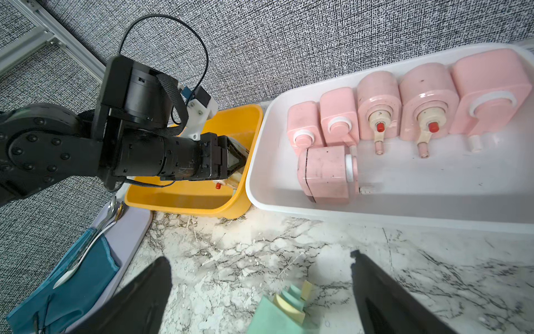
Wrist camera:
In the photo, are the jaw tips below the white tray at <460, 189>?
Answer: Yes.
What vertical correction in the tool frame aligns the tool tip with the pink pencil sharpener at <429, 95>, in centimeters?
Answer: Shift 5.3cm up.
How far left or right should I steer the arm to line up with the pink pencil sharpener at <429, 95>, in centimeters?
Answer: Looks like 20.8cm right.
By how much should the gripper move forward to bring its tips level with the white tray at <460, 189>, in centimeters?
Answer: 13.8cm.
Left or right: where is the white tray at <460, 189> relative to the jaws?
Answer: Going by the photo, right.
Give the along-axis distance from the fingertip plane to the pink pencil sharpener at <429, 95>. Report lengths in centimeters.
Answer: Around 18.0cm to go.
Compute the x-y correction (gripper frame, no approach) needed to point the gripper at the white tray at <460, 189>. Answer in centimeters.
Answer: Move the gripper 25.5cm right and 4.8cm down.
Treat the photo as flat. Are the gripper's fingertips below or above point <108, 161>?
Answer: The gripper's fingertips appear below point <108, 161> in the photo.
